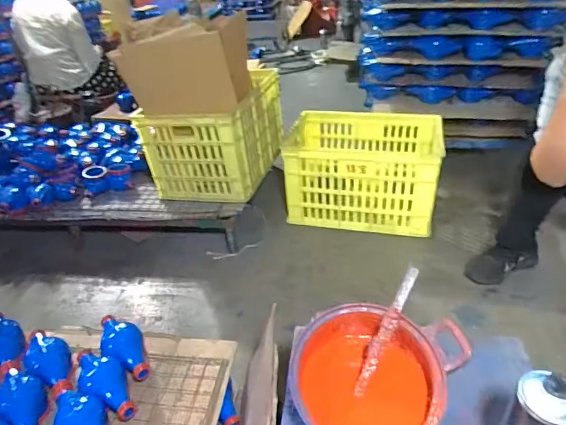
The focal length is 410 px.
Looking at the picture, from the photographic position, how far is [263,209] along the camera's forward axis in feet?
5.223

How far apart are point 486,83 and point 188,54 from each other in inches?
45.53

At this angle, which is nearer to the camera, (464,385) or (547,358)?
(464,385)

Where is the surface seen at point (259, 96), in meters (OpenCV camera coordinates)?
(-0.082, -0.402, 1.426)

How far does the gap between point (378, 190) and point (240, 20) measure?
26.99 inches

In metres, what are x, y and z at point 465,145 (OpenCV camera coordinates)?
(0.789, -0.291, 1.780)

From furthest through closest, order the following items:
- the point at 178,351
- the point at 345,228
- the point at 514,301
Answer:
the point at 345,228 > the point at 514,301 > the point at 178,351

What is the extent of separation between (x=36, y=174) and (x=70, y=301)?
55.0cm

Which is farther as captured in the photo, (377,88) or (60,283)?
(377,88)

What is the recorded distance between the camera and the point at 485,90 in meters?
1.643

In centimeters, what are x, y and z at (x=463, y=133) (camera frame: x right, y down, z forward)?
(77.6, -34.1, 177.3)

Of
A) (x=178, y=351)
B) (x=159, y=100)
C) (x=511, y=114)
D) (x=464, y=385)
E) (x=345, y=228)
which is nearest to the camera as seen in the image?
(x=464, y=385)

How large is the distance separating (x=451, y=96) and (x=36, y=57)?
219.6 centimetres

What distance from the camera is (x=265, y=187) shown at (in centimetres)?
164.7

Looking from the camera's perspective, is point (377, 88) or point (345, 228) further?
point (377, 88)

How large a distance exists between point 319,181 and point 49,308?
945mm

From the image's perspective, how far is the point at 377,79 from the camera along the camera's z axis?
177.9 centimetres

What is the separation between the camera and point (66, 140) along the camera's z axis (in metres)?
1.917

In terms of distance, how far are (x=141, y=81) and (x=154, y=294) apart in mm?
647

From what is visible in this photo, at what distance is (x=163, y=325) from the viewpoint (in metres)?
1.180

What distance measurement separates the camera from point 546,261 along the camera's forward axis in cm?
120.1

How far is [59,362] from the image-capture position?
88.9cm

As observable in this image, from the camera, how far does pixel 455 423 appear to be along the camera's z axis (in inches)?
22.85
